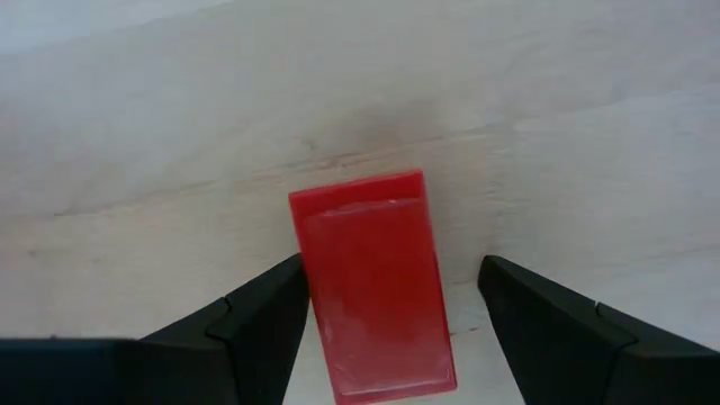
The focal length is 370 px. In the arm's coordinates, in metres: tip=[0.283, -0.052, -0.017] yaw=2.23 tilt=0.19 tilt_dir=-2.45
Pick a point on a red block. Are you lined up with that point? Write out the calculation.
Red block: pixel (374, 282)
Spot straight below the gripper: (396, 269)
Offset right in the picture ≈ -0.008 m
Offset up in the picture ≈ 0.006 m, after correcting for the viewing angle (in raw pixels, the point is below the landing spot)
Picture right, in the arm's axes = (cos(yaw), sin(yaw)) = (cos(2.23), sin(2.23)) = (-0.612, 0.790)
Picture up, in the arm's axes = (-sin(yaw), cos(yaw)) = (-0.790, -0.612)
Move = offset right · picture right + offset up · picture up = -0.008 · (-0.612, 0.790) + 0.006 · (-0.790, -0.612) = (0.000, -0.010) m
New position = tip + move = (0.283, -0.052) + (0.000, -0.010) = (0.283, -0.062) m
Distance to move = √(0.000² + (-0.010)²) = 0.010 m
Lined up (within 0.02 m)? 0.010 < 0.02, so yes
